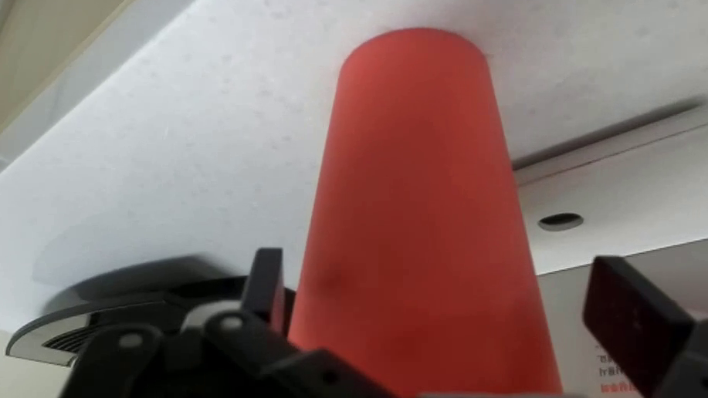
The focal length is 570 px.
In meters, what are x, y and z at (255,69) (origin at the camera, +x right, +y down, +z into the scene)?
(-0.039, -0.052, 0.225)

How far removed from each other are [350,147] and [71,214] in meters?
0.245

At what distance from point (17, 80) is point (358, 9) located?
0.386m

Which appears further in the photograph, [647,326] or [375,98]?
[375,98]

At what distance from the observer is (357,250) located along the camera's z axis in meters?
0.149

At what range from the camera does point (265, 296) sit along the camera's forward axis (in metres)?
0.128

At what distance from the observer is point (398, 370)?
12.6cm

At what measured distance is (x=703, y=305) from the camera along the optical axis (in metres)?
0.275

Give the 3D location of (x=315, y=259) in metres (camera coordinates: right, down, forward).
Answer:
(-0.011, 0.017, 0.159)

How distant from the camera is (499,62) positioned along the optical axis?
0.216 m

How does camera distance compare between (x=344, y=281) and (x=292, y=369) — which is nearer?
(x=292, y=369)

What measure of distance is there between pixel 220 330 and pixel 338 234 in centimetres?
5.3

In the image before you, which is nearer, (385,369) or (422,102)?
(385,369)

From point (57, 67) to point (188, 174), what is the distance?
0.496ft

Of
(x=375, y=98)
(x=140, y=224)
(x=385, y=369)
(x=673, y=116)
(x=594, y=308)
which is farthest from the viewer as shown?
(x=140, y=224)

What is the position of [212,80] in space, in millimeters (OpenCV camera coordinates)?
(-58, -49, 232)

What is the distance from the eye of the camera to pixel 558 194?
25.9 centimetres

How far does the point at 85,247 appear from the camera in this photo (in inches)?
15.41

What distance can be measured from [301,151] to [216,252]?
0.146 metres

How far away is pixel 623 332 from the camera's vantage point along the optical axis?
14.3 cm

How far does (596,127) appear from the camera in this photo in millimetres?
248

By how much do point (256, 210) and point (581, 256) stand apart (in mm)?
183

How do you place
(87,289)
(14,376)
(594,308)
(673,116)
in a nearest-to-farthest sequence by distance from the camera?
(594,308) < (673,116) < (87,289) < (14,376)
